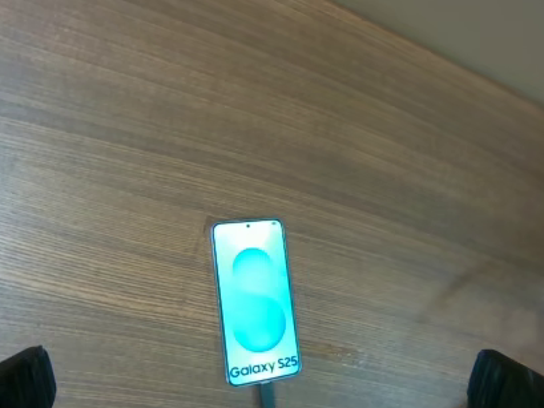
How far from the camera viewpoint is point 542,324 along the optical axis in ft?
1.70

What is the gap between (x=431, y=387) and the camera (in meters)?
0.45

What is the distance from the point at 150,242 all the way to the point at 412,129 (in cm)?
32.3

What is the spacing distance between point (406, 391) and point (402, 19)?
16.38 inches

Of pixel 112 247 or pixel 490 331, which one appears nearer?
pixel 112 247

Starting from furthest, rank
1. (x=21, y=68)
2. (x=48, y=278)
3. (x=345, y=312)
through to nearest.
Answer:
(x=345, y=312)
(x=21, y=68)
(x=48, y=278)

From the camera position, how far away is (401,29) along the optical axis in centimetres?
52.4

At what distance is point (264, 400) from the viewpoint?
37.9cm

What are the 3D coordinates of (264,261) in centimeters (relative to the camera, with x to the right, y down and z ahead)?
(-0.8, 5.4, 40.3)

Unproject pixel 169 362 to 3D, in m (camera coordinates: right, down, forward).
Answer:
(-0.087, 0.134, 0.359)

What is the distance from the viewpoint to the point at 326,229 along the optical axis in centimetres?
43.8

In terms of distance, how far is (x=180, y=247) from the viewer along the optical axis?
1.254ft

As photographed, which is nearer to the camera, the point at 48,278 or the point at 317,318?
the point at 48,278

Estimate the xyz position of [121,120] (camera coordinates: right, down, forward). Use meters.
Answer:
(-0.135, -0.075, 0.387)

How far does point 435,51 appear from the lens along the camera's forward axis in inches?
21.38

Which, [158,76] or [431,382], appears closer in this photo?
[158,76]

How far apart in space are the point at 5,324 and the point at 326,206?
0.30 metres

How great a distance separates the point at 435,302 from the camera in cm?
46.7

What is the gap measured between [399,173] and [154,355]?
1.042 feet

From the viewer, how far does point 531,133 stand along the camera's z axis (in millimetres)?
578

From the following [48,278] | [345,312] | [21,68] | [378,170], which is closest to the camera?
[48,278]

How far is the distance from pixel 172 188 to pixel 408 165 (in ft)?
0.88

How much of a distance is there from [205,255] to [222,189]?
0.07 meters
